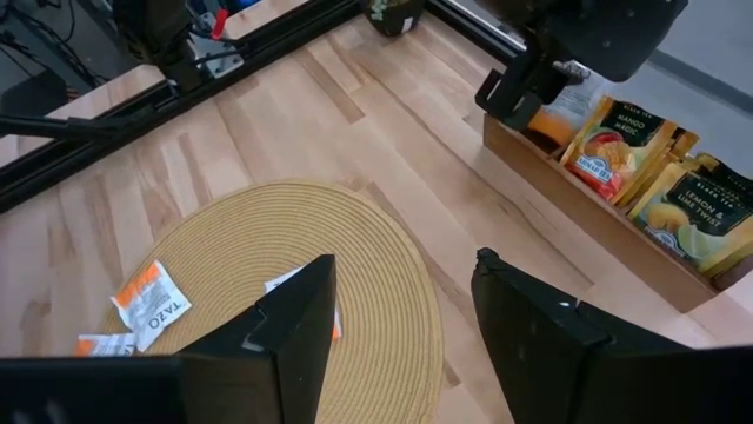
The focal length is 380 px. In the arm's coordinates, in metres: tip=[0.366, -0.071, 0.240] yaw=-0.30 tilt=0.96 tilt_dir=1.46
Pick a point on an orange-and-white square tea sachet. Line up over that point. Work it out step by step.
Orange-and-white square tea sachet: pixel (150, 302)
Where the gripper would land: (466, 391)
Error right in the picture ≈ -0.320 m
Error up in the picture ≈ 0.093 m
Picture right, in the arm's axes = (cos(yaw), sin(yaw)) = (cos(-0.30), sin(-0.30)) = (0.955, -0.296)
Picture up, in the arm's axes = (-sin(yaw), cos(yaw)) = (0.296, 0.955)
Move = error right * picture right + error up * picture up = -0.320 * (0.955, -0.296) + 0.093 * (0.296, 0.955) = (-0.278, 0.184) m
Goal = tip + move = (0.366, -0.071) + (-0.278, 0.184) = (0.088, 0.113) m
Length of the move = sqrt((-0.278)^2 + 0.184^2) = 0.333 m
Lined up before the move (within 0.02 m)? 0.333 >= 0.02, so no
